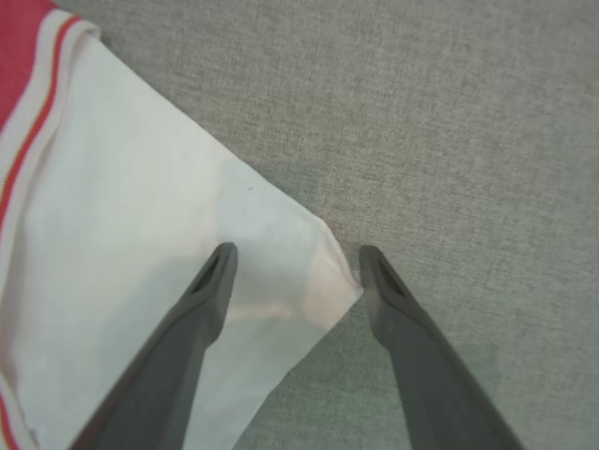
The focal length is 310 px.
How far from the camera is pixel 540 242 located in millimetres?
119

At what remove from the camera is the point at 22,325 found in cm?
10.5

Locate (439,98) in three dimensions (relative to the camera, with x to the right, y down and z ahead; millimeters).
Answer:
(50, -46, 111)

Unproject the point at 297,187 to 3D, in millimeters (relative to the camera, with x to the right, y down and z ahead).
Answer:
(-1, -13, 108)

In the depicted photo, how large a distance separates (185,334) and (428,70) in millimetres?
116

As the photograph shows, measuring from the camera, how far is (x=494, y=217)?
0.12 meters

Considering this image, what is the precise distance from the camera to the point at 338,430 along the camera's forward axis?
118 mm

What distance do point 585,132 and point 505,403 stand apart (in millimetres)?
111

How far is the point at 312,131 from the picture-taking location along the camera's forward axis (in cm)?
10.8

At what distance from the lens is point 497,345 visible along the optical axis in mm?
121

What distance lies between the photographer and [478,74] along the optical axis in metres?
0.11

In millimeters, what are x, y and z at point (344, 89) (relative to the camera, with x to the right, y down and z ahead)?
(16, -48, 108)

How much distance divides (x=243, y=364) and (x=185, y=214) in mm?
59

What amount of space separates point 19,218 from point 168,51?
0.08 metres

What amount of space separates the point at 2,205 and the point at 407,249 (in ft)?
0.47

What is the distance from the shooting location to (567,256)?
121 millimetres

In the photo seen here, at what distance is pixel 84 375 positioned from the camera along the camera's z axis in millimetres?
108

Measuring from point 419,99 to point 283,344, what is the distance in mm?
101
